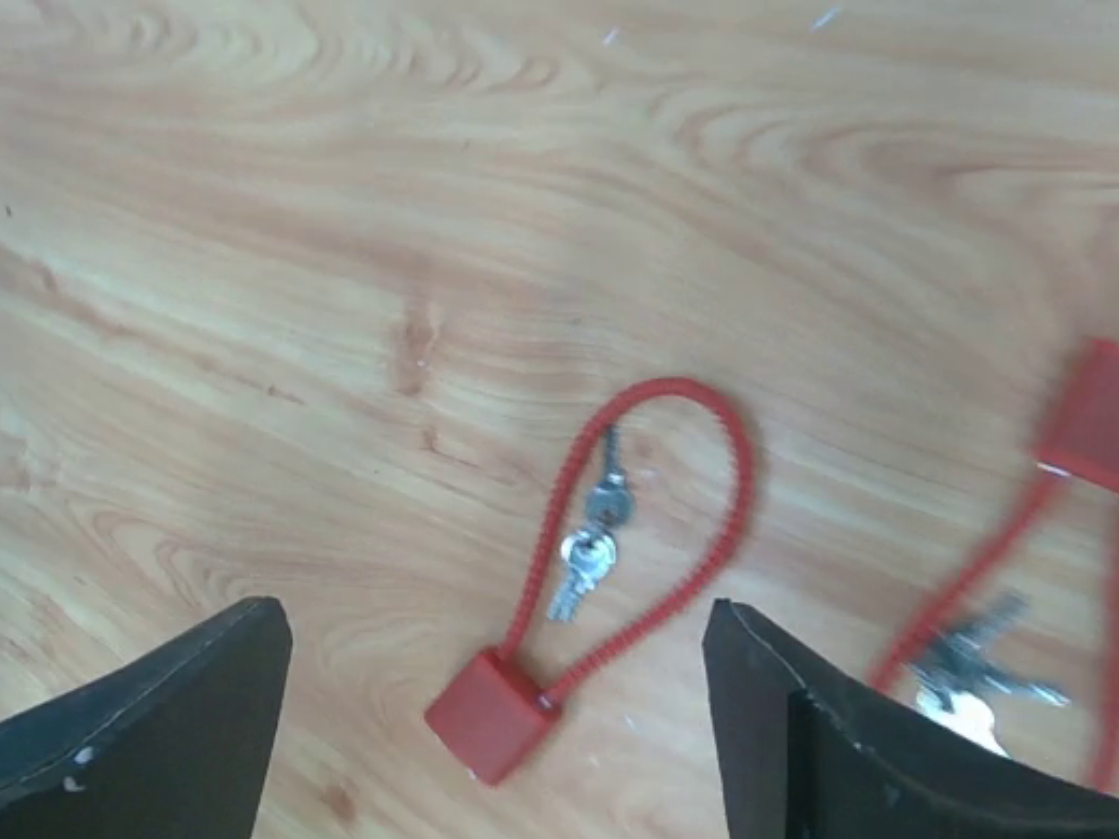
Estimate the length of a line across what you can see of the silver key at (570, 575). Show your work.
Actual size ≈ 3.1 cm
Endpoints: (548, 604), (605, 531)
Size in the image = √((605 - 548)² + (604 - 531)²) = 93 px
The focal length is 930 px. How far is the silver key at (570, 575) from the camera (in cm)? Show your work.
Distance = focal length × actual size / size in the image = 930 × 3.1 / 93 = 31.0 cm
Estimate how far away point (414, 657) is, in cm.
32.7
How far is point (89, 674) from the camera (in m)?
0.416
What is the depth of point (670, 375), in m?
0.278
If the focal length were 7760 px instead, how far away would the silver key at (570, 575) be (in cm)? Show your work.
Distance = focal length × actual size / size in the image = 7760 × 3.1 / 93 = 258.7 cm
